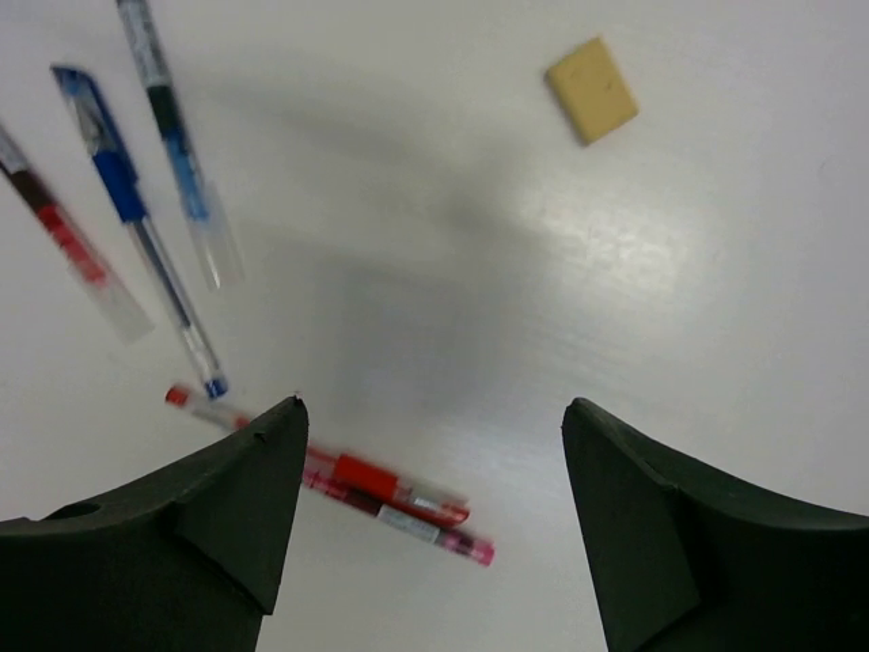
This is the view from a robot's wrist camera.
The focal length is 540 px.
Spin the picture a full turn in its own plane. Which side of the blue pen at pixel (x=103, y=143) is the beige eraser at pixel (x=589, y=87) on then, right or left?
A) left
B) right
B)
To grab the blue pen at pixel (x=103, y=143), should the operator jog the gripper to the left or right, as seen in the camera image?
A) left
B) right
A)
